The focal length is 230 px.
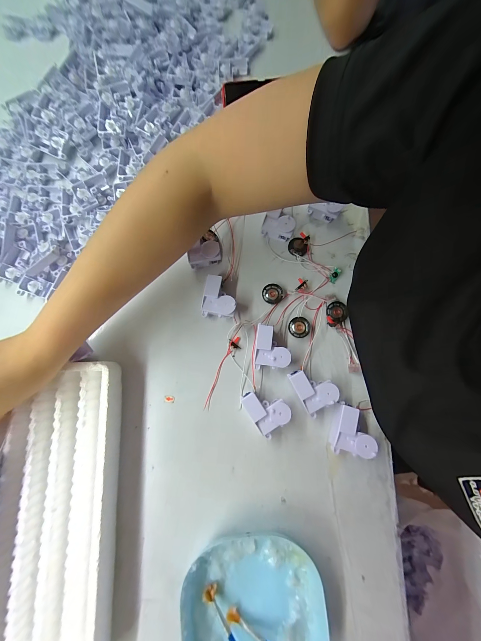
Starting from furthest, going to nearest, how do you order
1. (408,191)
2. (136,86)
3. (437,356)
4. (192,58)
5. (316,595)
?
(192,58) → (136,86) → (316,595) → (437,356) → (408,191)

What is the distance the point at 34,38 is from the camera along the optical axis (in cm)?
38.2

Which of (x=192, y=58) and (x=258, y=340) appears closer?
(x=258, y=340)

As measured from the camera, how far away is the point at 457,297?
0.572 feet

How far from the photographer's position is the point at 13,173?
32.1 centimetres

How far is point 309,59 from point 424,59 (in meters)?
0.405

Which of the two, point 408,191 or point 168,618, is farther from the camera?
point 168,618

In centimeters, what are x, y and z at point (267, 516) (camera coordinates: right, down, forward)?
(2.9, 21.0, 24.4)

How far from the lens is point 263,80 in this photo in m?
0.333

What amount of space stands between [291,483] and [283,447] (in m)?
0.037

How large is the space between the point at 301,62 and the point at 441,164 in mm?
440

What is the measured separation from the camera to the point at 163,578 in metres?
0.238

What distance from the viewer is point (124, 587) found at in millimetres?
237

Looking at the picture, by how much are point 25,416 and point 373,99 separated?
41.3cm

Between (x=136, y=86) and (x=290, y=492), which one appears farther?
(x=136, y=86)

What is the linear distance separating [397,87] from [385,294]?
15.0 centimetres

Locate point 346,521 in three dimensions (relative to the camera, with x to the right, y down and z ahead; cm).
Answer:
(11.5, 21.6, 24.6)

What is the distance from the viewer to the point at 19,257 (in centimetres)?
29.9

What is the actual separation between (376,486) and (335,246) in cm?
28.6

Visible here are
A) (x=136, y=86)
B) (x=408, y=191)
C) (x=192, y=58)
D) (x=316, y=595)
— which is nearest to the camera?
(x=408, y=191)

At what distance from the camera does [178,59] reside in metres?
0.338

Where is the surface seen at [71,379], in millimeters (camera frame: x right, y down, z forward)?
(-192, 67, 259)

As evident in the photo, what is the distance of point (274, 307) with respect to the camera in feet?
0.937
